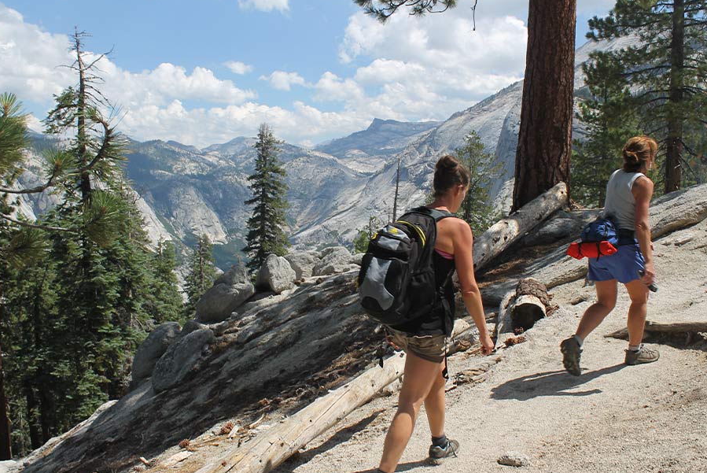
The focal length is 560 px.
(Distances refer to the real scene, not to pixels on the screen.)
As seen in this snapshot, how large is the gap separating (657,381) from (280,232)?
32137 millimetres

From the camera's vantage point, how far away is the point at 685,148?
1834 cm

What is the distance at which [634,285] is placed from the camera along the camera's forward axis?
476cm

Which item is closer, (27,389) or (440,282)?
(440,282)

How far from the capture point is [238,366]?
10.1 metres

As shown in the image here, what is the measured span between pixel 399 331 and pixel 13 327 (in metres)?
25.3

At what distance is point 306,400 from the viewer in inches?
273

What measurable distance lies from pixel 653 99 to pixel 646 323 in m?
16.2

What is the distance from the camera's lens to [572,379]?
16.2 feet

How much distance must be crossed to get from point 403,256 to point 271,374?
20.4 ft

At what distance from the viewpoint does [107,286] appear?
70.5 feet

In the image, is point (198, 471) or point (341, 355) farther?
point (341, 355)

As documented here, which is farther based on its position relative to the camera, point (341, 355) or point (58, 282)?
point (58, 282)

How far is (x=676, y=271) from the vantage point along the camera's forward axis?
6793mm

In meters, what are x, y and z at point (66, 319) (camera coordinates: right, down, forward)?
(-11.09, 3.19, 21.76)

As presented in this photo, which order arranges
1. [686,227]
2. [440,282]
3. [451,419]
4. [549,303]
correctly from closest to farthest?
1. [440,282]
2. [451,419]
3. [549,303]
4. [686,227]

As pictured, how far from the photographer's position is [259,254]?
34760 millimetres

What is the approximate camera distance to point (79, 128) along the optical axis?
1819 centimetres

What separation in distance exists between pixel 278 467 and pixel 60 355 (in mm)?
20841

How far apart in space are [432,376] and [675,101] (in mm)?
18339

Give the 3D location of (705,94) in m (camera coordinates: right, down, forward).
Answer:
(11.06, -4.48, 17.65)

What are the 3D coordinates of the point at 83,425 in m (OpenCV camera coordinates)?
(-6.25, 4.37, 13.13)

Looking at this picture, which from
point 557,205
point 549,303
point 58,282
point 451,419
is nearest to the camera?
point 451,419
